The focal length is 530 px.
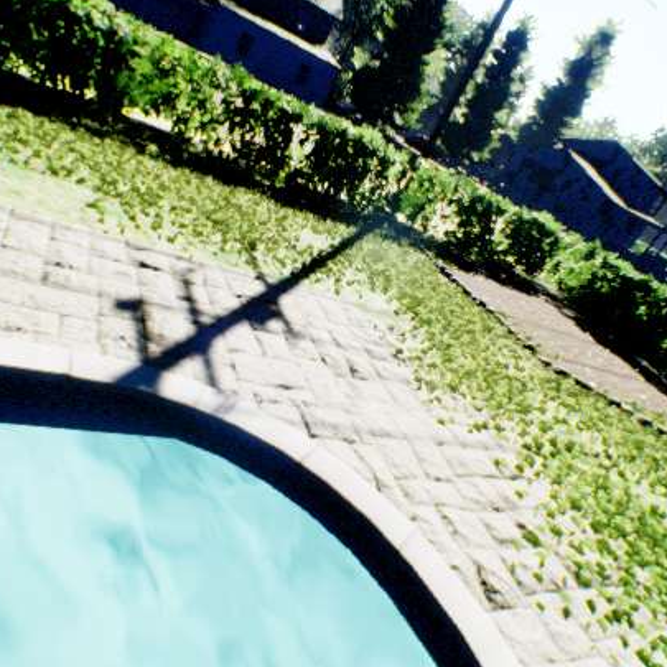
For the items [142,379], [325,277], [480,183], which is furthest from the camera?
[480,183]

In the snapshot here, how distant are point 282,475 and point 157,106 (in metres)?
8.29

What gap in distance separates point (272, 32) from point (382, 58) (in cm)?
838

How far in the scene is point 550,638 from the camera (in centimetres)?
377

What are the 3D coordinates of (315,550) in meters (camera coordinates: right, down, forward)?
(-0.14, 1.68, 4.23)

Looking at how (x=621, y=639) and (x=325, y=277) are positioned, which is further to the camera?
(x=325, y=277)

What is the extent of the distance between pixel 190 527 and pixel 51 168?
482cm

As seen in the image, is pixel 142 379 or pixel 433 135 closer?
pixel 142 379

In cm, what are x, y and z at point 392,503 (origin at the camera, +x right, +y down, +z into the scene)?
(46, 130, 418)

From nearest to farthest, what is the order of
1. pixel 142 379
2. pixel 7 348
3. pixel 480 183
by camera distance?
1. pixel 7 348
2. pixel 142 379
3. pixel 480 183

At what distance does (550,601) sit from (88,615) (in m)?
4.10

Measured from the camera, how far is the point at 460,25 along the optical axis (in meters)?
71.8

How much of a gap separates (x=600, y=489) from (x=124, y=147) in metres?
8.51

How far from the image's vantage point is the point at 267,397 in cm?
459

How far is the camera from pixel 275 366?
5.08 m

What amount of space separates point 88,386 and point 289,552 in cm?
205

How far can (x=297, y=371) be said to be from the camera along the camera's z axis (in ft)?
17.0

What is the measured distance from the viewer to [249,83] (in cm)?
1005

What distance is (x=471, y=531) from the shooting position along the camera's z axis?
14.3 feet

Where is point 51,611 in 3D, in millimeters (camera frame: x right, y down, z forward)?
(-2602, 2550, 5013)

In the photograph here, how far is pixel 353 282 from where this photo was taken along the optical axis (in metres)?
8.24

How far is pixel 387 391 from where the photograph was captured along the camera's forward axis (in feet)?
18.8

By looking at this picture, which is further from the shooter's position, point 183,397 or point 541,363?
point 541,363
